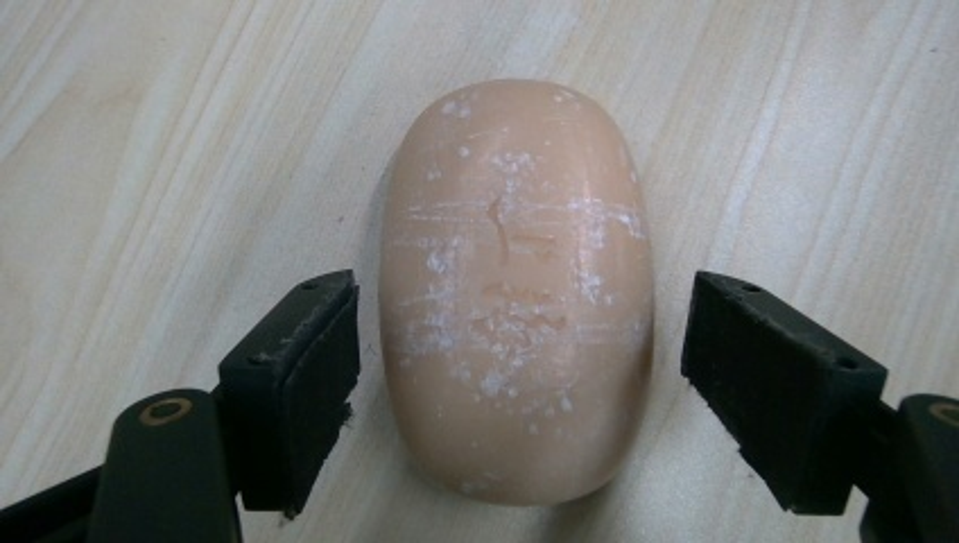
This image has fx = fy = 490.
<question>How wide is the peach-coloured oval bar, so I know how far to open the claw?
1) 14 mm
2) 56 mm
3) 28 mm</question>
<answer>2)</answer>
<question>Please tell me the depth of the peach-coloured oval bar as seen from the camera.
1) 96 mm
2) 60 mm</question>
<answer>1)</answer>
<question>In the real world, how long is the peach-coloured oval bar?
1) 88 mm
2) 170 mm</question>
<answer>1)</answer>
